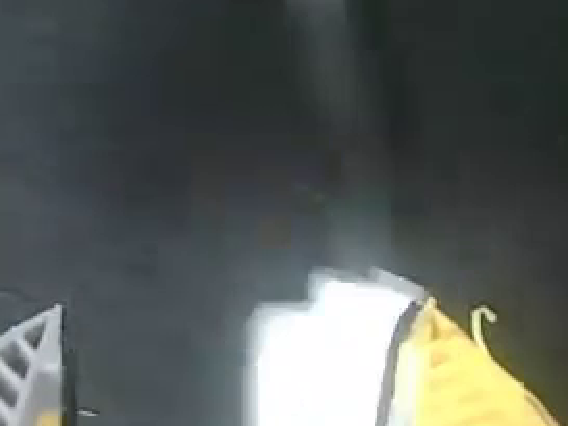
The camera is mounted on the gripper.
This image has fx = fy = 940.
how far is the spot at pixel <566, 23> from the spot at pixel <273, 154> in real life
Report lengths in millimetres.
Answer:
45
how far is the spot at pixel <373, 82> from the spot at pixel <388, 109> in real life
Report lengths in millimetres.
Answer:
5
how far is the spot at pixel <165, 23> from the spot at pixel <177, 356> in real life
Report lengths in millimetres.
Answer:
52
